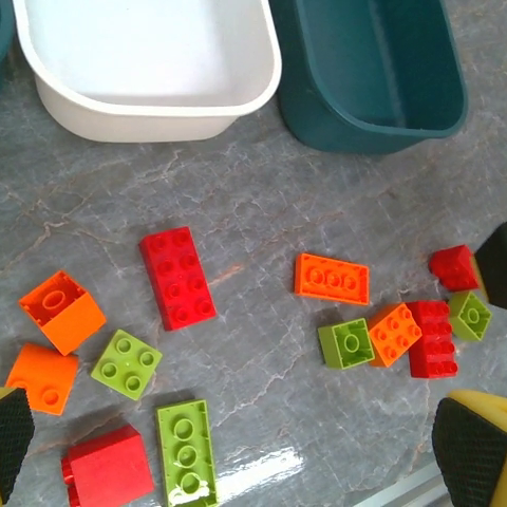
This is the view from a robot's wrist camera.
Query: Cutting the print down the middle and keeping only the left piece, would you still have most of the white tub near <132, 71>?
Result: yes
Query: In which direction, right or left, would the shiny translucent teal plastic bin near <372, 85> travel across the frame if it were brought toward the middle?
Result: left
